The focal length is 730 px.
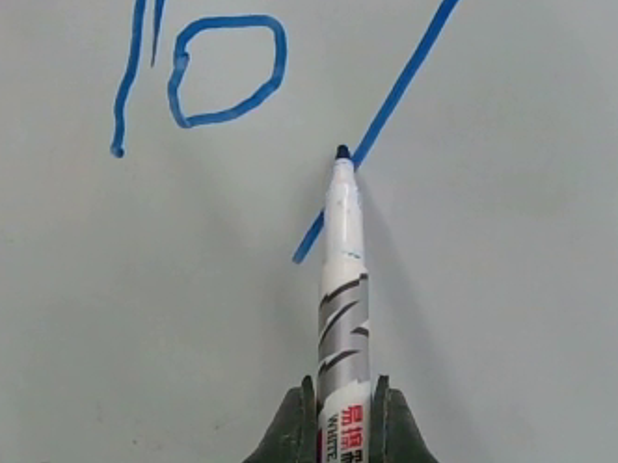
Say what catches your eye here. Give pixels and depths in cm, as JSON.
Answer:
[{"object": "marker", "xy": [341, 326], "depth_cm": 13.6}]

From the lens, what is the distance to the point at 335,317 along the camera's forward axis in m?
0.138

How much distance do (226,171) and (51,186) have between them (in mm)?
51

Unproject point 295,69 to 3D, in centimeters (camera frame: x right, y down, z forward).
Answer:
(-0.3, -3.4, 16.3)

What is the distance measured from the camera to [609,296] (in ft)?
0.537

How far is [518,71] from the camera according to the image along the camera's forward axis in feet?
0.471

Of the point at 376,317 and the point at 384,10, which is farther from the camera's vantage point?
the point at 376,317

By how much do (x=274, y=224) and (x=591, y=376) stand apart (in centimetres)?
8.9

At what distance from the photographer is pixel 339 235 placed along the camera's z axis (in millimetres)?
151

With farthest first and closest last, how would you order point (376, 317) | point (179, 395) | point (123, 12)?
point (179, 395) → point (376, 317) → point (123, 12)

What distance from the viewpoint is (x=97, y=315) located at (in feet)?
0.730

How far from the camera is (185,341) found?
0.218 metres

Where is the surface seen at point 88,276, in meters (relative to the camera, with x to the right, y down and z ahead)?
(-0.062, 0.013, 0.215)

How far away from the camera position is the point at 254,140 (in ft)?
0.575

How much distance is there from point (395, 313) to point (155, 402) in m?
0.094

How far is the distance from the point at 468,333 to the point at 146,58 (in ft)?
0.330

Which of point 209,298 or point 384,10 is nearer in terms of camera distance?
point 384,10

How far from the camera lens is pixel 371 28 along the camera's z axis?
0.151 metres
